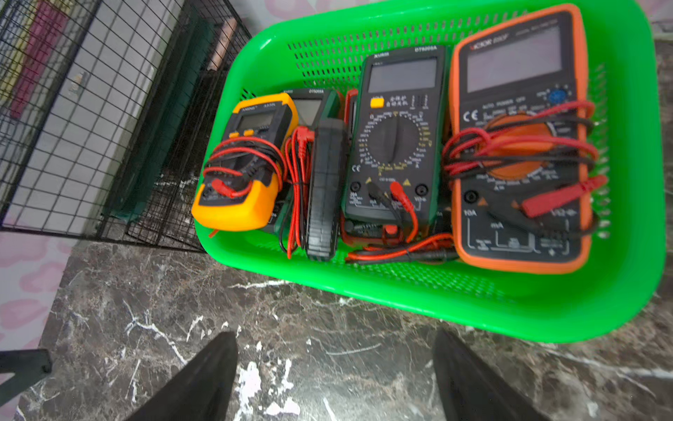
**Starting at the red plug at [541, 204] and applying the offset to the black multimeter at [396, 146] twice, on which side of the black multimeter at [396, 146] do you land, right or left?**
left

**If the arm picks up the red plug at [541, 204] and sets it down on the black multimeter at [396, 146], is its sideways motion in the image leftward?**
yes

